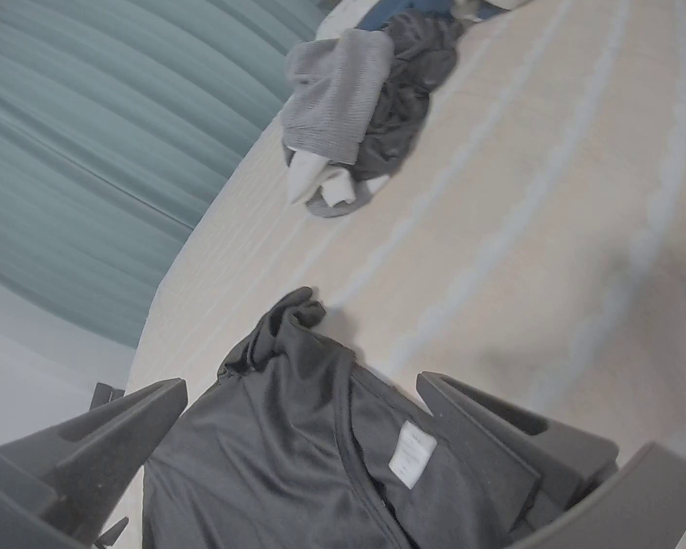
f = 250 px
[request] Give me the direct distance from point <224, 164> to point <464, 311>. (in cm)
[reply] roughly 153.6 centimetres
[request] Range to point <400, 114>? (in cm)
[reply] roughly 24.1 centimetres
[request] What margin of depth does point <224, 164> have over point <224, 203>? (in cm)
[reply] roughly 44.1 centimetres
[request] How far does point <260, 169> lie from the point of view of this shot? (in cm)
[reply] roughly 67.3 centimetres
[request] Can you measure point <260, 169> to point <224, 203>? (in cm)
[reply] roughly 28.6 centimetres
[request] How far off is point <400, 114> from point <346, 68>? (in cm)
[reply] roughly 7.6 centimetres
[request] I want to know how far point <346, 68> is from the camera. (in cm)
[reply] roughly 19.7 centimetres
[request] Estimate the distance between the camera and point <464, 311>. (in cm)
[reply] roughly 15.5 centimetres
